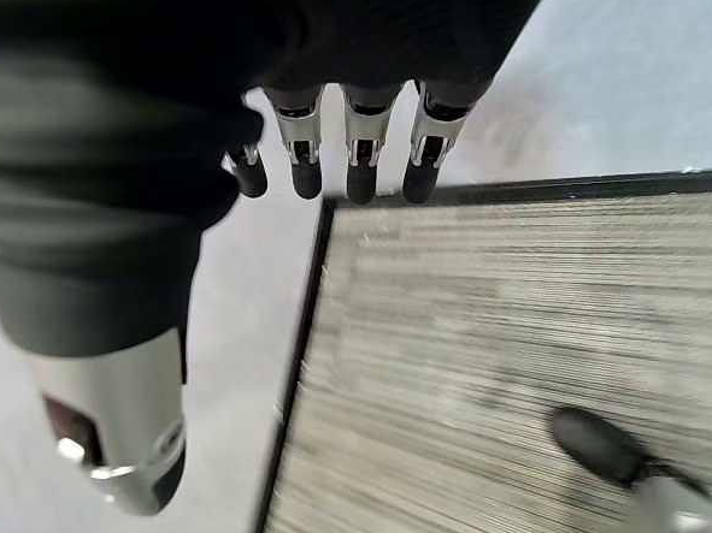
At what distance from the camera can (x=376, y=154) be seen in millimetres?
162

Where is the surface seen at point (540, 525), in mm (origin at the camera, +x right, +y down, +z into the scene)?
(238, 336, 495)

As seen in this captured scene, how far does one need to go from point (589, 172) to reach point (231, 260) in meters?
0.508

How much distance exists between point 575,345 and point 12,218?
24.08 inches

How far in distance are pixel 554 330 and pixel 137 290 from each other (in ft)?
1.954

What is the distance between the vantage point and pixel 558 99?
417mm

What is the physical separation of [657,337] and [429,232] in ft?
1.168

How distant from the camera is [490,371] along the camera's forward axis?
1.914 ft

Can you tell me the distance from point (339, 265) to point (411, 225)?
0.166 metres

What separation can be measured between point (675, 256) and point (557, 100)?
276mm

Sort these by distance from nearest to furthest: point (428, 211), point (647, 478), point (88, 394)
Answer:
1. point (88, 394)
2. point (647, 478)
3. point (428, 211)

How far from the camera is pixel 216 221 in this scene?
80 mm

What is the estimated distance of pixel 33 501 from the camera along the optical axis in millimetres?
356

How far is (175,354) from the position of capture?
0.079 metres

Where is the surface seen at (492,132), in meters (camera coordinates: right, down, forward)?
(0.167, -0.164, 0.492)

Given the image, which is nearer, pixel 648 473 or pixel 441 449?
pixel 648 473

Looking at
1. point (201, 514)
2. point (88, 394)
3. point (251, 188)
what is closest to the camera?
point (88, 394)

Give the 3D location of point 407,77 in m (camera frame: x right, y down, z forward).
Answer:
(0.012, -0.043, 0.091)

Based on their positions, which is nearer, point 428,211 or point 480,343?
point 480,343

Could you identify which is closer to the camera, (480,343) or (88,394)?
(88,394)

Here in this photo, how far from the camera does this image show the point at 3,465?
332 mm

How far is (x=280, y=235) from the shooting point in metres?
0.655

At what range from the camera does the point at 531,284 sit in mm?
595
